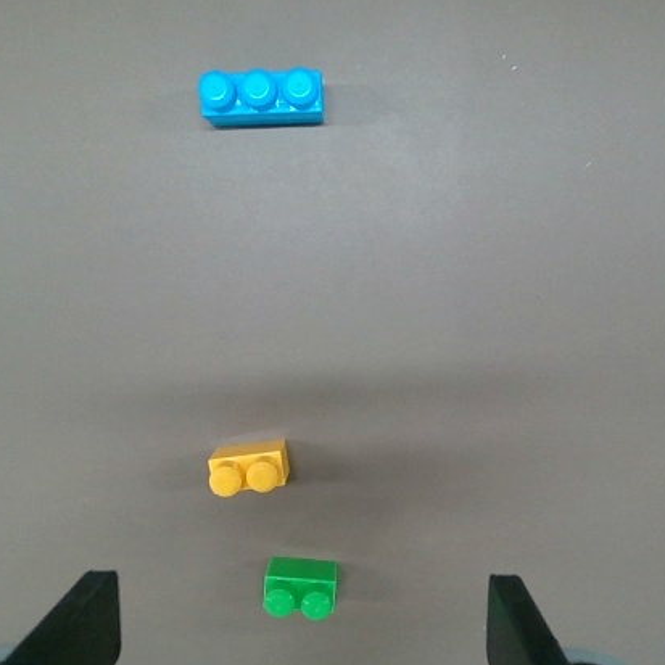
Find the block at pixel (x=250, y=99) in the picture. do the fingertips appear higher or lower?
The fingertips are lower in the picture.
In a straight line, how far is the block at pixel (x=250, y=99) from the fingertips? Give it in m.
roughly 0.397 metres
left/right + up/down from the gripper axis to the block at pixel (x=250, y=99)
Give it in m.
You'd move 0.062 metres left and 0.224 metres up.
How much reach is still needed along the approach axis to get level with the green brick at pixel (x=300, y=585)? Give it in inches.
14.2 inches more.
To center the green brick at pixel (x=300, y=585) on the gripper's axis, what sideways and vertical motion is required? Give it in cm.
Shift 3.0 centimetres left and 17.2 centimetres down.
